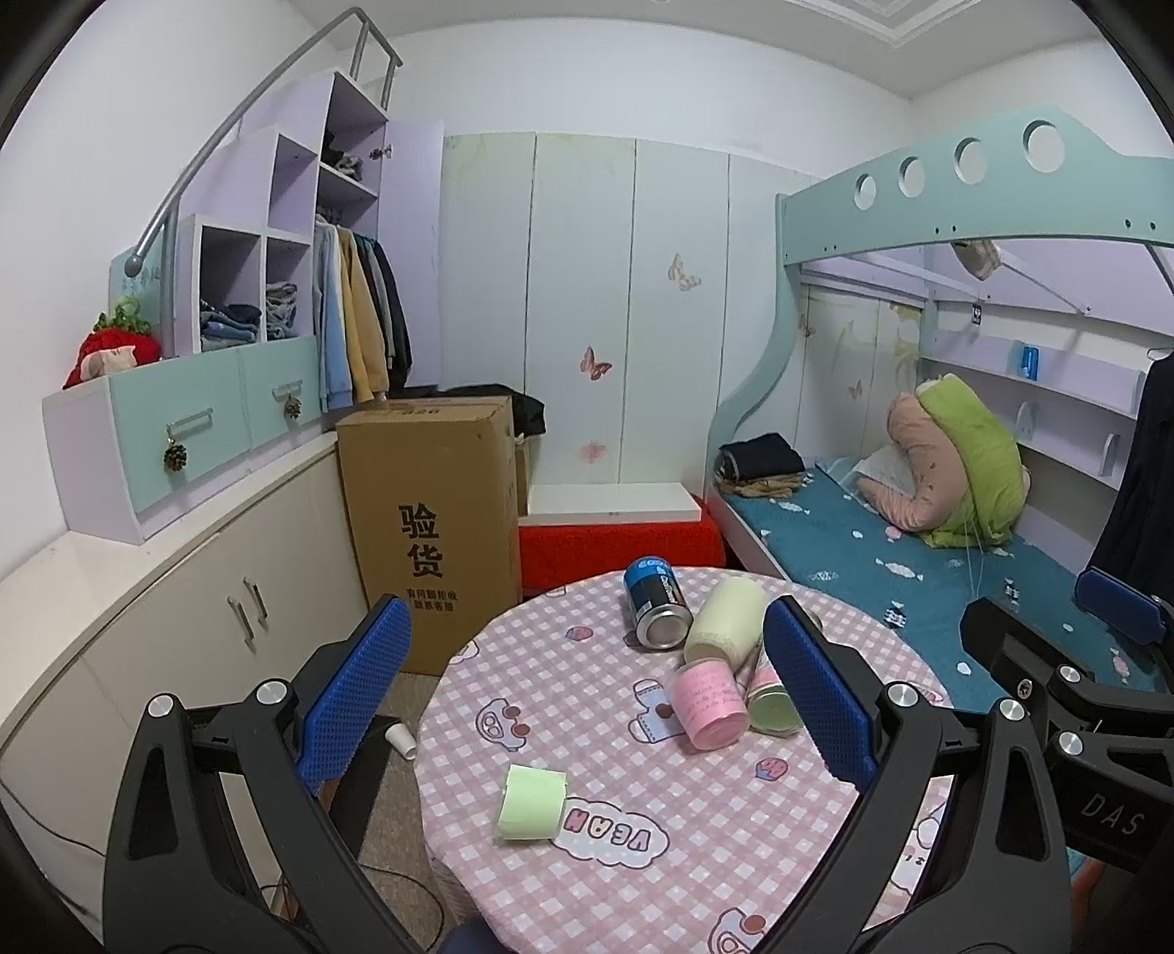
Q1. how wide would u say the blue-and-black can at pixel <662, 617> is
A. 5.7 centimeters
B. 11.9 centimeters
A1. A

